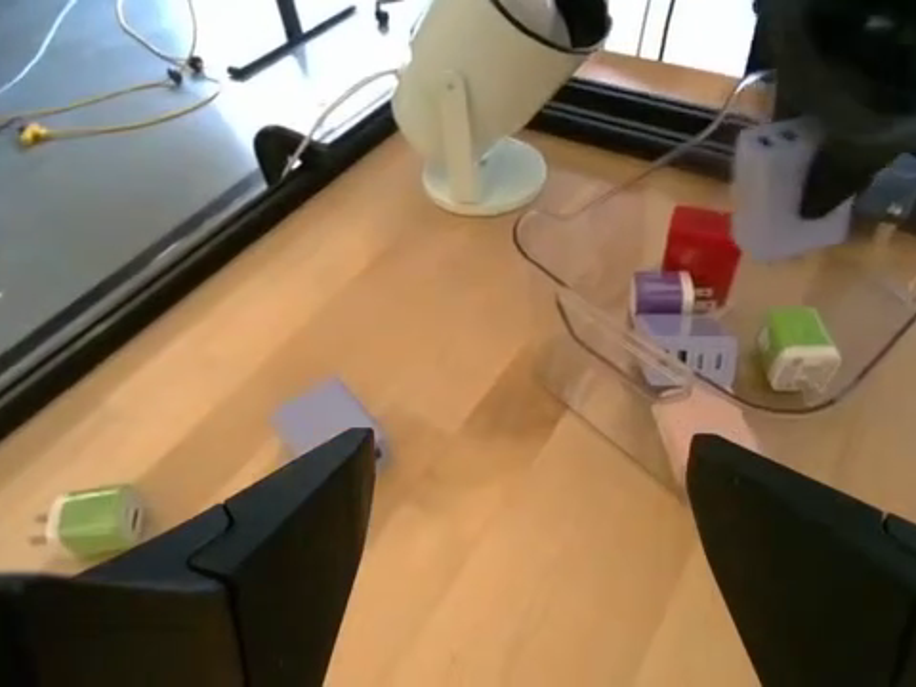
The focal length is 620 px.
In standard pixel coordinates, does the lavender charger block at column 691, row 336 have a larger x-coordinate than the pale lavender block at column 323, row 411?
yes
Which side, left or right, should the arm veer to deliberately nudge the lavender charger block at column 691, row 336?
right
